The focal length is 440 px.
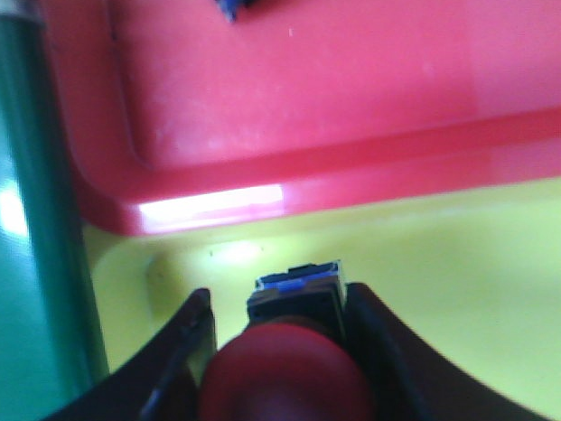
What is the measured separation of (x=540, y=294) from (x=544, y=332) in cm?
1.6

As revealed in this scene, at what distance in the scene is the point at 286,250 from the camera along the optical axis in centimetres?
19.7

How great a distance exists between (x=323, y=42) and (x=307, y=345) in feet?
0.456

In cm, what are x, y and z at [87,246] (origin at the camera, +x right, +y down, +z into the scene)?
(-7.0, 1.3, 16.3)

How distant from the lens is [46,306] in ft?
0.442

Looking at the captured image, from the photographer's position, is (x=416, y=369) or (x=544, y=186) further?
(x=544, y=186)

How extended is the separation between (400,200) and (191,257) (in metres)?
0.096

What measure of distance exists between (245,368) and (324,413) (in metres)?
0.017

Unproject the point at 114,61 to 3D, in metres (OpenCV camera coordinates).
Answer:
(-0.072, -0.064, 0.191)

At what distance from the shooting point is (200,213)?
6.51 inches

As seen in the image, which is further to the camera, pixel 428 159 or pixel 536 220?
pixel 536 220

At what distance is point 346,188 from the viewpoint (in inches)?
6.32

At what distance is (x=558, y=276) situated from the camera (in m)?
0.189

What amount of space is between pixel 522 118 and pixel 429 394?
145mm

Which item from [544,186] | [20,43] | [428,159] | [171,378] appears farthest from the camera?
[544,186]

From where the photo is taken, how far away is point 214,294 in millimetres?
202

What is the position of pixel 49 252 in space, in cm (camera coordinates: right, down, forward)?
(-7.0, 1.3, 13.5)

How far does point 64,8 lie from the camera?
16.0cm

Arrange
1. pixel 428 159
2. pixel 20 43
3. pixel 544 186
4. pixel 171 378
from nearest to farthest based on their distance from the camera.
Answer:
pixel 171 378 < pixel 20 43 < pixel 428 159 < pixel 544 186

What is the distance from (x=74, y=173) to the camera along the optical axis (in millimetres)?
159

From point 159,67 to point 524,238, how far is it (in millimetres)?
171

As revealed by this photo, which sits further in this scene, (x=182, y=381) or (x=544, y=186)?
(x=544, y=186)

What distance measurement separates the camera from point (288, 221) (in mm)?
188
